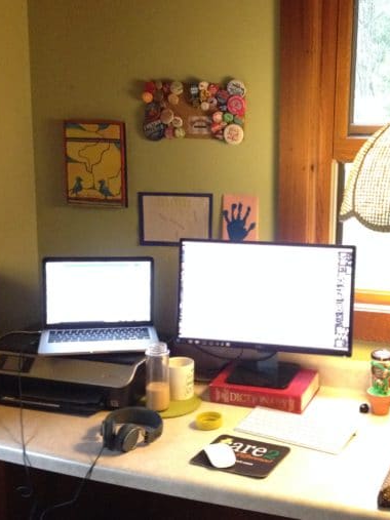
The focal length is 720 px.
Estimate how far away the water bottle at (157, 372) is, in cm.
182.3
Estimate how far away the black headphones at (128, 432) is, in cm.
163.8
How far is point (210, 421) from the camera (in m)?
1.718
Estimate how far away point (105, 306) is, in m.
1.987
